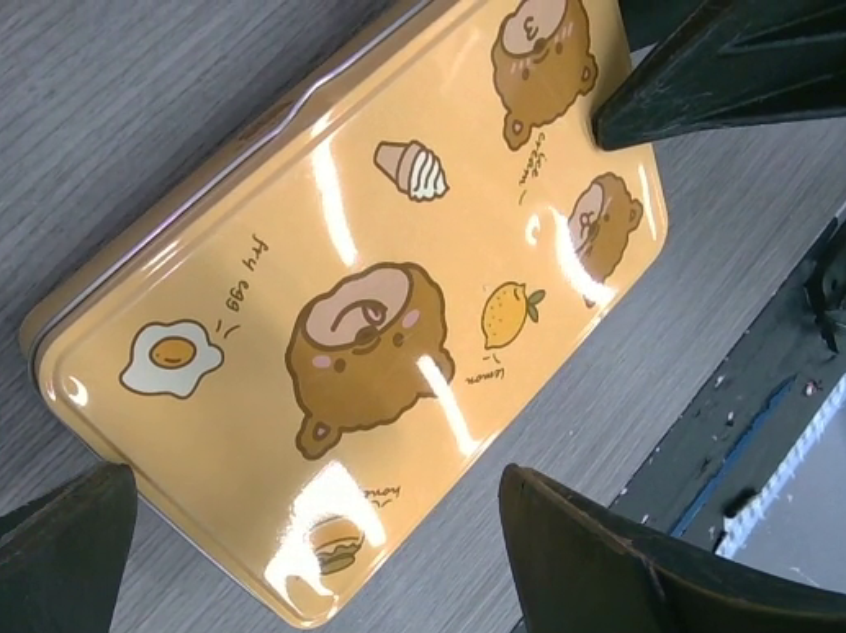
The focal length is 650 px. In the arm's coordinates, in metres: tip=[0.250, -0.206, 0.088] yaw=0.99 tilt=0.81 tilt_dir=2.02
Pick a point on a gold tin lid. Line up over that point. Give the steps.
Gold tin lid: at (305, 342)
Spot straight below the gripper: (277, 451)
Gap right in the image: about 0.007 m
Gap up in the image: about 0.028 m
Image right, in the arm's axes = (cos(yaw), sin(yaw)) = (cos(0.99), sin(0.99)) = (0.549, 0.836)
Image up, in the arm's axes = (-sin(yaw), cos(yaw)) = (-0.836, 0.549)
Move = gap right * image right + gap up * image up = 0.007 * (0.549, 0.836) + 0.028 * (-0.836, 0.549) = (-0.020, 0.021) m
Target = tip + move = (0.250, -0.206) + (-0.020, 0.021) = (0.230, -0.185) m
Length of the move = sqrt((-0.020)^2 + 0.021^2) = 0.029 m
Lined up already (within 0.02 m)? 0.029 >= 0.02, so no
